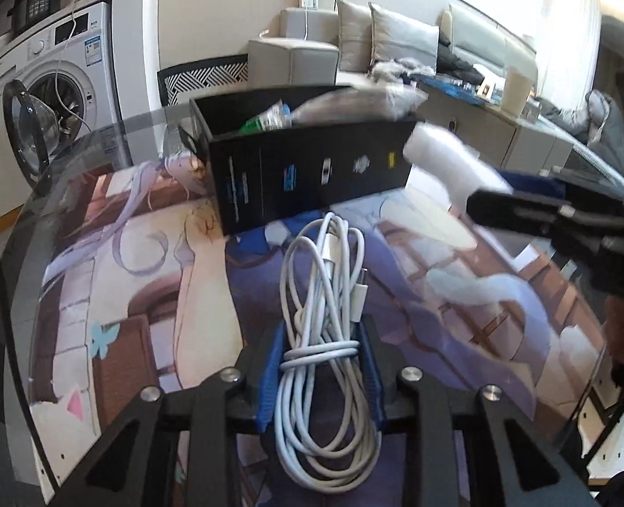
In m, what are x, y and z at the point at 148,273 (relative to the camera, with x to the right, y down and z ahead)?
(-0.110, 0.014, 0.159)

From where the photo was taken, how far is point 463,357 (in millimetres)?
133

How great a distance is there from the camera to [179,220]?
0.197 m

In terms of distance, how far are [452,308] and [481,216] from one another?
0.073m

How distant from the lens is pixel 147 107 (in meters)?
0.829

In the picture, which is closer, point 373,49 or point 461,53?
point 373,49

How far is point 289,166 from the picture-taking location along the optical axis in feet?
0.561

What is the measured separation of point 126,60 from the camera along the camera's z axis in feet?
2.108

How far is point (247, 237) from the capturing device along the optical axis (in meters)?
0.189

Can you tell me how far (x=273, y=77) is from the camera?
0.932 meters

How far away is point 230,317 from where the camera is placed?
145 mm

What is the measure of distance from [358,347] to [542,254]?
239 millimetres

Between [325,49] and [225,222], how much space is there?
0.891m

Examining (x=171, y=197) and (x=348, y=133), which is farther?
(x=171, y=197)

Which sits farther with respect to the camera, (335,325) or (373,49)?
(373,49)

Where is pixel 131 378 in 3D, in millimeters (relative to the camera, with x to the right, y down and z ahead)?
(-97, 66, 110)

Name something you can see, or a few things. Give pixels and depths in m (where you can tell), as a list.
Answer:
- foam (448,157): 0.129 m
- illustrated mat (146,268): 0.161 m
- coiled white cable (324,357)
